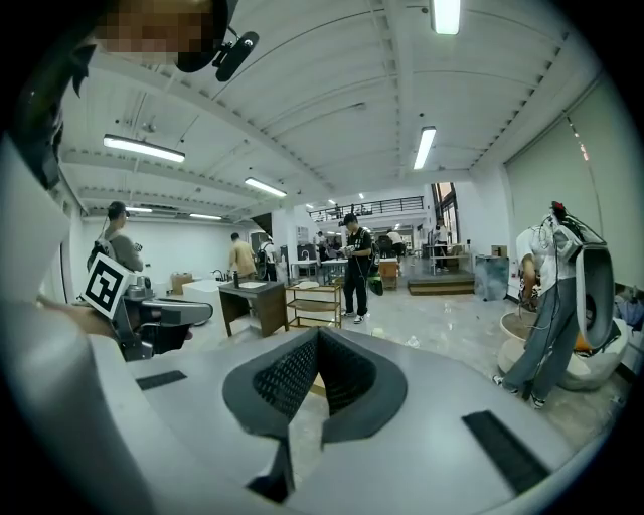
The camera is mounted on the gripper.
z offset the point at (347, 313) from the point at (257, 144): 59 cm.
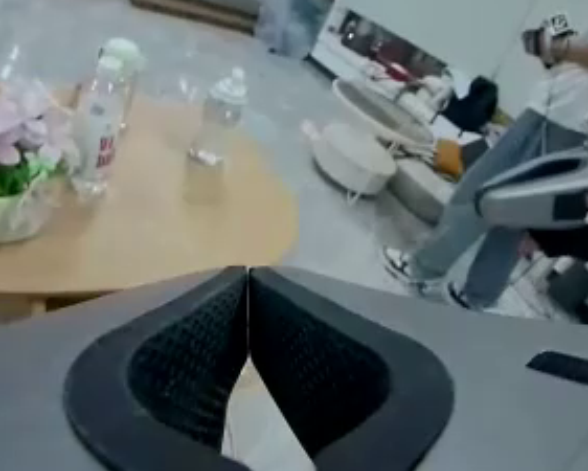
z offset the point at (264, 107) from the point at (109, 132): 154 cm.
